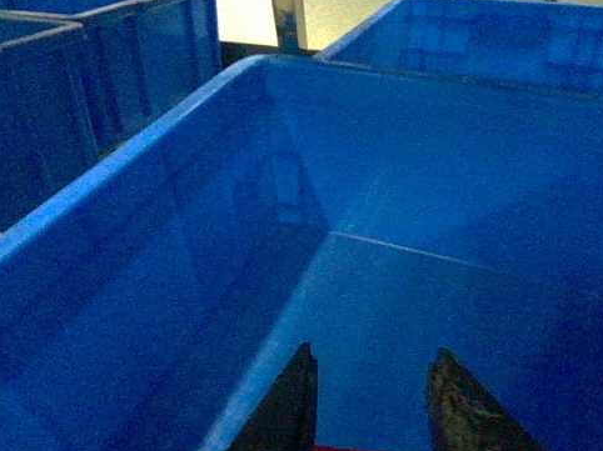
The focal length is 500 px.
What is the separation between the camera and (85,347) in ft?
0.899

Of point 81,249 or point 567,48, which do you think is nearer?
point 81,249

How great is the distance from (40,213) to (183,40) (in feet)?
2.082

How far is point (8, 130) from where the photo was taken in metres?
0.520

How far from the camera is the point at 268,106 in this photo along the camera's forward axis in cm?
41.1

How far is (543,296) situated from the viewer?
15.60 inches

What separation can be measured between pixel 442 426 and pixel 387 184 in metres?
0.347

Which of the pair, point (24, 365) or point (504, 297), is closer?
point (24, 365)

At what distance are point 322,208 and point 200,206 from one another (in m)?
0.141

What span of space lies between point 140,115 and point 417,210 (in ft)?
1.597

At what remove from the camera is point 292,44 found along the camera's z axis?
2.829ft

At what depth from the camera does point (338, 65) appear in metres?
0.379

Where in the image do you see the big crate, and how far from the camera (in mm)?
(105, 259), 275 mm

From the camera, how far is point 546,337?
36.5 centimetres

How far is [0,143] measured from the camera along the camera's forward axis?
515 mm

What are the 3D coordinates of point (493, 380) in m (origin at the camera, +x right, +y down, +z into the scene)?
(0.136, 0.110, 0.342)

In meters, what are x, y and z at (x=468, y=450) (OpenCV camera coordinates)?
(0.025, 0.034, 0.072)

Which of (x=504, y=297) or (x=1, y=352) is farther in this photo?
(x=504, y=297)
